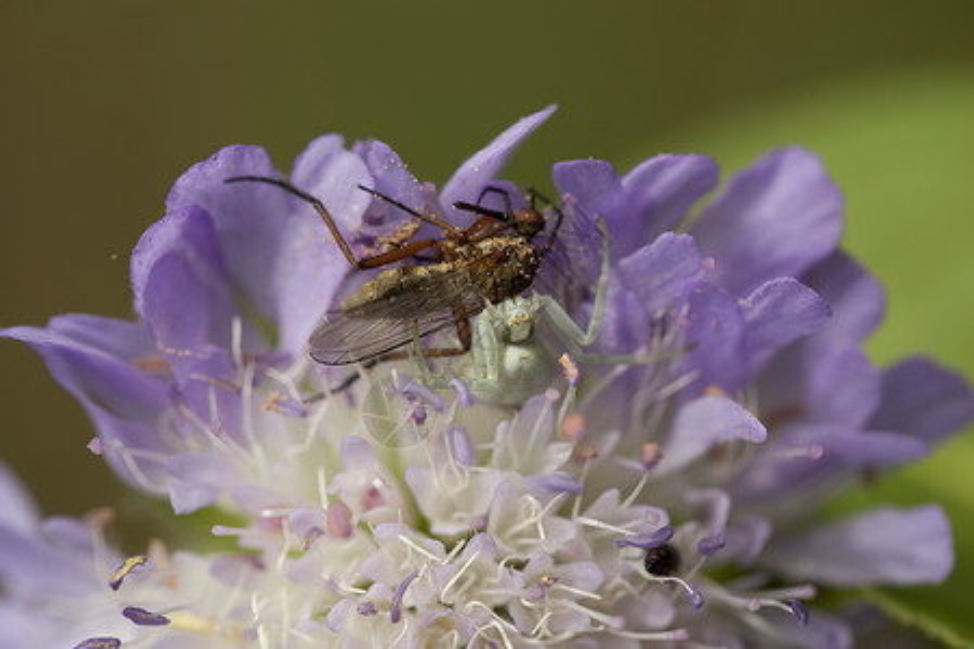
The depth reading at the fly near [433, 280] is 0.079 m.
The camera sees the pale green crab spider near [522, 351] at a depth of 0.079 m.
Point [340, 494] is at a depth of 0.081 m.
